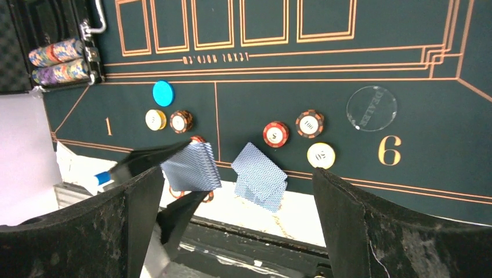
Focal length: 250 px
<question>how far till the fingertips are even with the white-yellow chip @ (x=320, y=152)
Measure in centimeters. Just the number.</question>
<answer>14.9</answer>
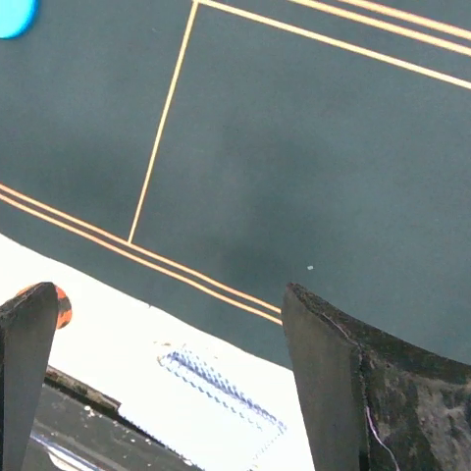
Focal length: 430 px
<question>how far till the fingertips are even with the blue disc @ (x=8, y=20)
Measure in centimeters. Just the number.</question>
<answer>18.2</answer>
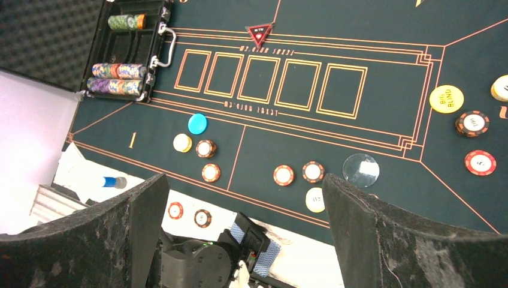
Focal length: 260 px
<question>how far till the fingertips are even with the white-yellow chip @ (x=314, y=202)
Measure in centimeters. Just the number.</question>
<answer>15.0</answer>
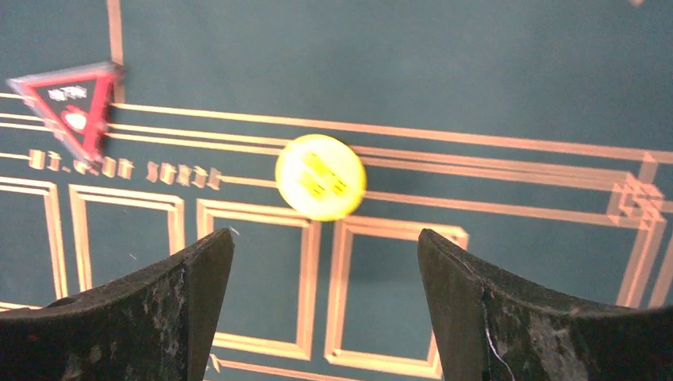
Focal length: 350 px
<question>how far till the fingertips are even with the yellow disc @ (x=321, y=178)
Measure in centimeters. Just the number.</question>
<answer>5.9</answer>
